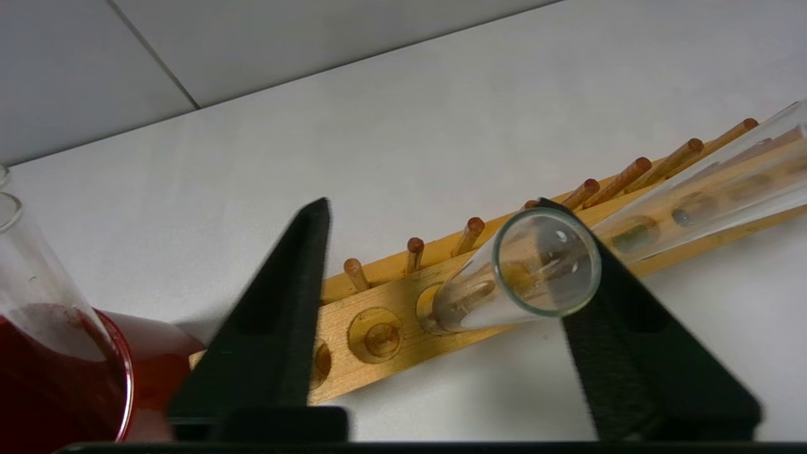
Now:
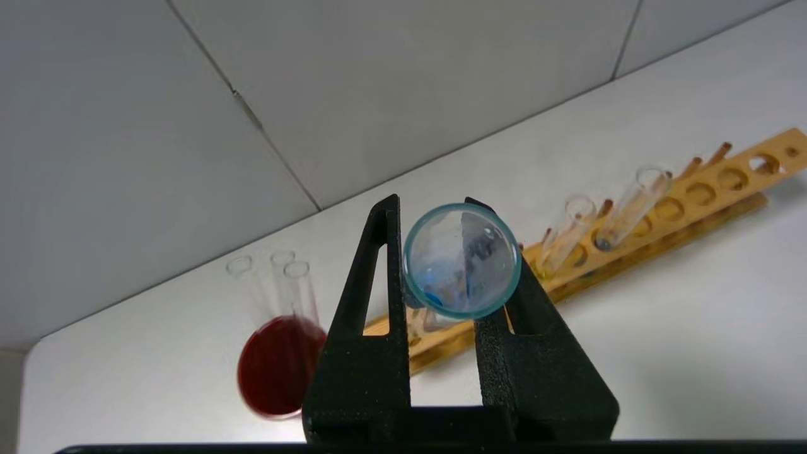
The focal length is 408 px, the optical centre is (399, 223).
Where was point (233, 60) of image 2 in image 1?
out of view
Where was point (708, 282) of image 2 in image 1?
[788, 289]
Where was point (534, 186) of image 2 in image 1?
[544, 111]
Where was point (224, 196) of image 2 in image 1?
out of view
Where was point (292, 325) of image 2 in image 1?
[73, 315]
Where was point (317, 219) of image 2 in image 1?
[191, 121]
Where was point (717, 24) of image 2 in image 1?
out of view
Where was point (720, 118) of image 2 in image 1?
out of view
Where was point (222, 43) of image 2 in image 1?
out of view
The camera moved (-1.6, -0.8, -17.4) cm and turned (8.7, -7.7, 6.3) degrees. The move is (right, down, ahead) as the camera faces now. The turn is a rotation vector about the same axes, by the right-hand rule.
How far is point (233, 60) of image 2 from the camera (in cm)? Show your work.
In image 1: out of view, so can't triangulate
Estimated depth ≈ 30.6 cm
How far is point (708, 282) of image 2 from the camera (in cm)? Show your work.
In image 1: (788, 289)
Lens distortion: small
Without the rotation = (788, 289) rotated by (-8.7, 7.7, -6.3) degrees = (935, 315)
Parallax in x = 935 − 708 = 227 px
Pixels from centre = 935 − 399 = 536 px
Depth = (focal length × move right − pixels from centre × move ahead) / parallax = (408 × (-1.6) − 536 × (-17.4)) / 227 = (-652.8 − (-9326.4)) / 227 = 8673.6 / 227 = 38.2 cm
